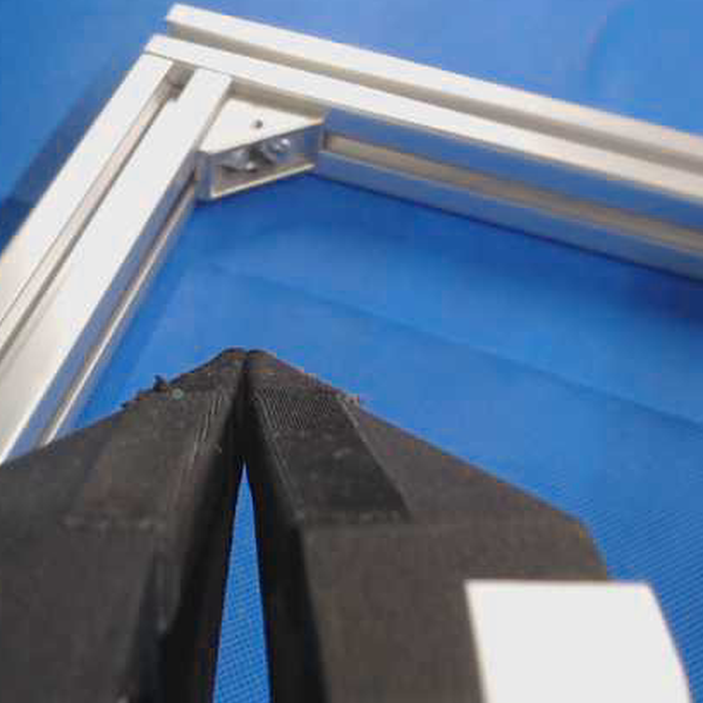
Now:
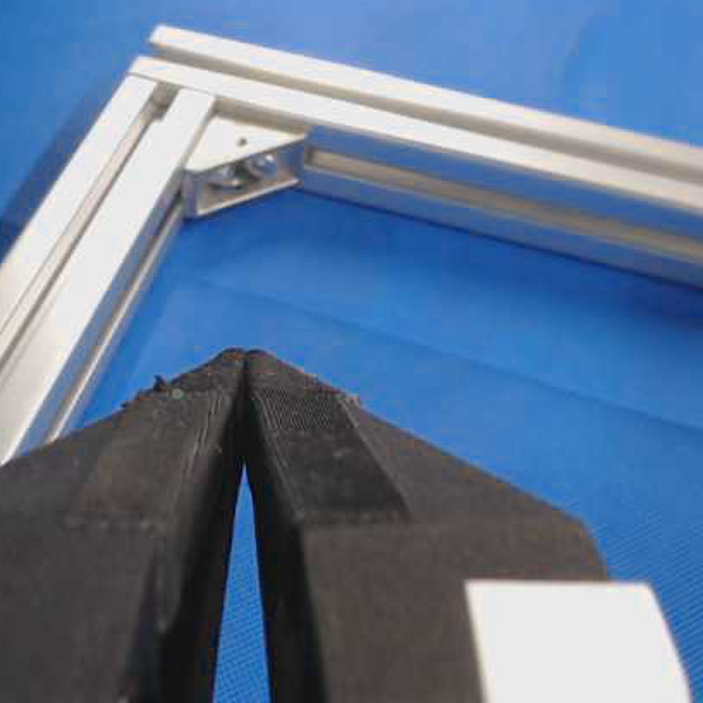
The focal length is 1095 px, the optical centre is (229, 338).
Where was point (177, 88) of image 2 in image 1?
[193, 68]
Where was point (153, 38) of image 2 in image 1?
[169, 17]
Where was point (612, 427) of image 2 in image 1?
[626, 422]
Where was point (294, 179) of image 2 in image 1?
[310, 164]
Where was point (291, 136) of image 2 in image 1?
[307, 120]
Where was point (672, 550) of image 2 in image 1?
[685, 549]
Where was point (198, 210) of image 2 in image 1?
[211, 193]
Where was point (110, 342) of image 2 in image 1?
[119, 324]
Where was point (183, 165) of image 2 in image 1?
[197, 147]
